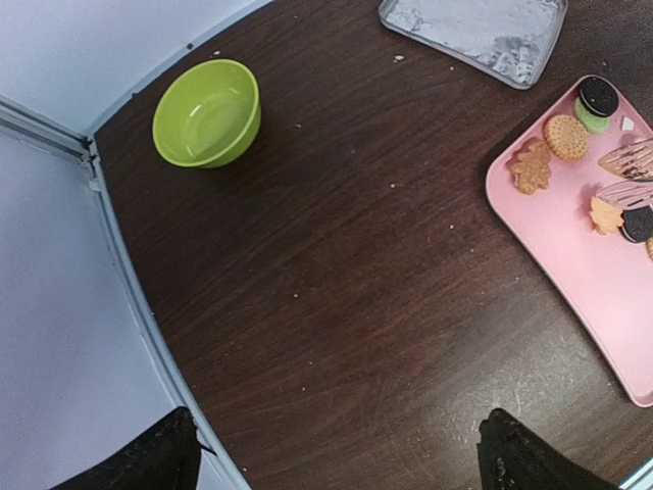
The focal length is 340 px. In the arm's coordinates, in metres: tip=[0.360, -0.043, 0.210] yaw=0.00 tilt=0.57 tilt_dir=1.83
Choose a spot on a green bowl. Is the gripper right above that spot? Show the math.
Green bowl: at (207, 116)
Spot straight below the gripper: (376, 346)
Offset right in the picture ≈ -0.168 m
Offset up in the picture ≈ 0.226 m
Picture right, in the arm's axes = (cos(yaw), sin(yaw)) = (cos(0.00), sin(0.00)) = (1.000, 0.000)
Picture up, in the arm's axes = (-sin(yaw), cos(yaw)) = (0.000, 1.000)
Move = offset right × picture right + offset up × picture up = -0.168 × (1.000, 0.000) + 0.226 × (0.000, 1.000) = (-0.168, 0.226) m
Goal = tip + move = (0.360, -0.043) + (-0.168, 0.226) = (0.192, 0.183) m
Distance to move = √((-0.168)² + 0.226²) = 0.282 m
Lined up (within 0.02 m)? 0.282 ≥ 0.02, so no
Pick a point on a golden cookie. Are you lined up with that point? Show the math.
Golden cookie: at (565, 133)
Spot straight below the gripper: (376, 346)
Offset right in the picture ≈ 0.190 m
Offset up in the picture ≈ 0.191 m
Picture right, in the arm's axes = (cos(yaw), sin(yaw)) = (cos(0.00), sin(0.00)) = (1.000, 0.000)
Picture up, in the arm's axes = (-sin(yaw), cos(yaw)) = (0.000, 1.000)
Move = offset right × picture right + offset up × picture up = 0.190 × (1.000, 0.000) + 0.191 × (0.000, 1.000) = (0.190, 0.191) m
Goal = tip + move = (0.360, -0.043) + (0.190, 0.191) = (0.550, 0.148) m
Distance to move = √(0.190² + 0.191²) = 0.269 m
Lined up (within 0.02 m)? 0.269 ≥ 0.02, so no
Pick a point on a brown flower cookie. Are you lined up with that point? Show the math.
Brown flower cookie: at (606, 216)
Spot straight below the gripper: (376, 346)
Offset right in the picture ≈ 0.222 m
Offset up in the picture ≈ 0.109 m
Picture right, in the arm's axes = (cos(yaw), sin(yaw)) = (cos(0.00), sin(0.00)) = (1.000, 0.000)
Picture up, in the arm's axes = (-sin(yaw), cos(yaw)) = (0.000, 1.000)
Move = offset right × picture right + offset up × picture up = 0.222 × (1.000, 0.000) + 0.109 × (0.000, 1.000) = (0.222, 0.109) m
Goal = tip + move = (0.360, -0.043) + (0.222, 0.109) = (0.582, 0.066) m
Distance to move = √(0.222² + 0.109²) = 0.247 m
Lined up (within 0.02 m)? 0.247 ≥ 0.02, so no
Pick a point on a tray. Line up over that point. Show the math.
Tray: at (602, 275)
Spot straight below the gripper: (376, 346)
Offset right in the picture ≈ 0.220 m
Offset up in the picture ≈ 0.056 m
Picture right, in the arm's axes = (cos(yaw), sin(yaw)) = (cos(0.00), sin(0.00)) = (1.000, 0.000)
Picture up, in the arm's axes = (-sin(yaw), cos(yaw)) = (0.000, 1.000)
Move = offset right × picture right + offset up × picture up = 0.220 × (1.000, 0.000) + 0.056 × (0.000, 1.000) = (0.220, 0.056) m
Goal = tip + move = (0.360, -0.043) + (0.220, 0.056) = (0.580, 0.013) m
Distance to move = √(0.220² + 0.056²) = 0.227 m
Lined up before moving (within 0.02 m)? 0.227 ≥ 0.02, so no
